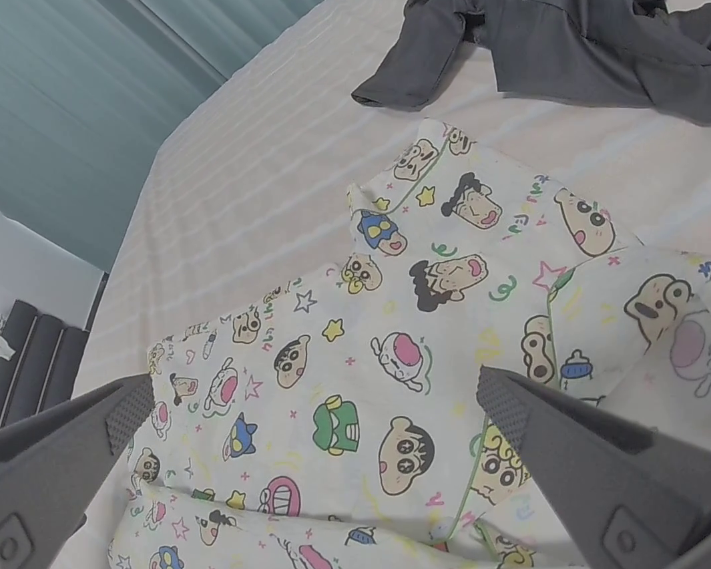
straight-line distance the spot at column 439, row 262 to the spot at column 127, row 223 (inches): 82.9
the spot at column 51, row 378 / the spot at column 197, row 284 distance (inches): 73.7
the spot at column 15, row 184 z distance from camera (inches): 51.8
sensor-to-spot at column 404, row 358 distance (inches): 10.7
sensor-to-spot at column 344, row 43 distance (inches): 23.5
